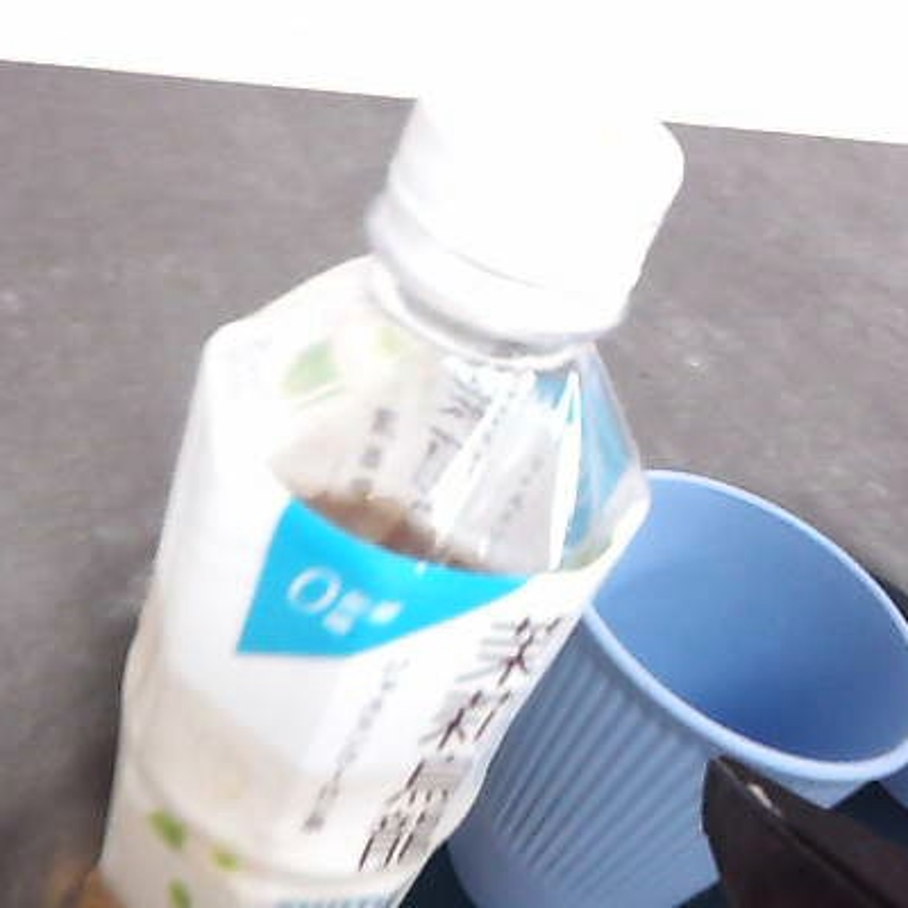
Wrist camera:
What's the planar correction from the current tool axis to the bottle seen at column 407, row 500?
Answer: To center the bottle seen at column 407, row 500 on the tool axis, the gripper moves 0.9 centimetres right and 3.2 centimetres up.
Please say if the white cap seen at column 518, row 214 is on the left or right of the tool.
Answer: I'd say right.
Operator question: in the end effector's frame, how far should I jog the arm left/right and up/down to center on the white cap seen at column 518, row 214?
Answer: Move the gripper 2.0 centimetres right and 6.5 centimetres up.
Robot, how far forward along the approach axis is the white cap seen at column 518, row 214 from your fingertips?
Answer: 1.1 centimetres forward.
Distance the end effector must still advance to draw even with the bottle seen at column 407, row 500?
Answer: Still 1.5 centimetres.
